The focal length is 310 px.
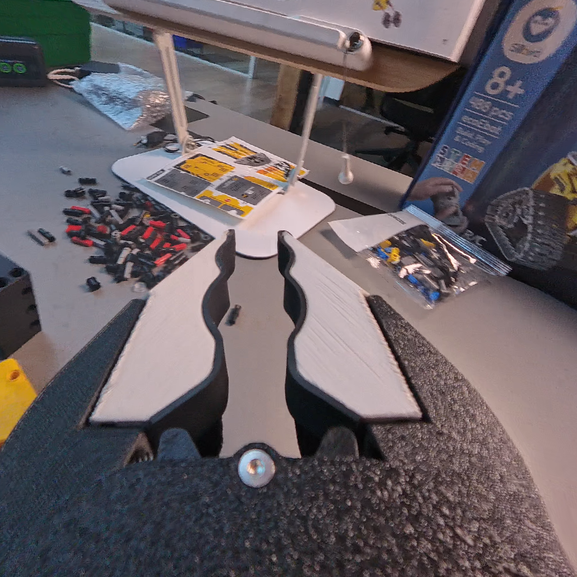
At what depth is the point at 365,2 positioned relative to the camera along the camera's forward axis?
0.20m

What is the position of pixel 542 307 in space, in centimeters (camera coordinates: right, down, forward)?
(23.8, 1.6, 32.7)

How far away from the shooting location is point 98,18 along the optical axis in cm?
418.0

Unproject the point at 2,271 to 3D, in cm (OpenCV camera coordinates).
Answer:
(-14.0, -0.8, 13.9)

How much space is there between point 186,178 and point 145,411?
0.31m

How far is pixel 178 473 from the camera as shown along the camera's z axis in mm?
52

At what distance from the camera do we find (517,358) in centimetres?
26.9

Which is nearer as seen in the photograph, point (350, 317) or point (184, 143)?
point (350, 317)

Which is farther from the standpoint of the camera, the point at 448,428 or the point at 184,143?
the point at 184,143

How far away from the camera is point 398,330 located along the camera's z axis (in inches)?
3.46

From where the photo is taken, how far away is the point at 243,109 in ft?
8.90

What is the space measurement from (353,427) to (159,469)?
0.121 ft

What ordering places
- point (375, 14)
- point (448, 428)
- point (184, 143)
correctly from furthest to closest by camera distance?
point (184, 143) → point (375, 14) → point (448, 428)

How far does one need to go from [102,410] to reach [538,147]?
14.79 inches

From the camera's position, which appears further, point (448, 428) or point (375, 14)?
point (375, 14)

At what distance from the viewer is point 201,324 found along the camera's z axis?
3.30 inches

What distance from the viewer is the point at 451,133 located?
1.088ft

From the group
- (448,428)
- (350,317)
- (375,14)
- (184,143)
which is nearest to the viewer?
(448,428)

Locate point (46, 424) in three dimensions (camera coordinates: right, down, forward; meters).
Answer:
(-0.048, 0.027, 0.059)

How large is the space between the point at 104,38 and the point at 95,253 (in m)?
5.12

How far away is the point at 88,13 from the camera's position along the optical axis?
1.717 ft

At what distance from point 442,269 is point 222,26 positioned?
271mm

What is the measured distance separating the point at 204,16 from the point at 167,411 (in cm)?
26.0
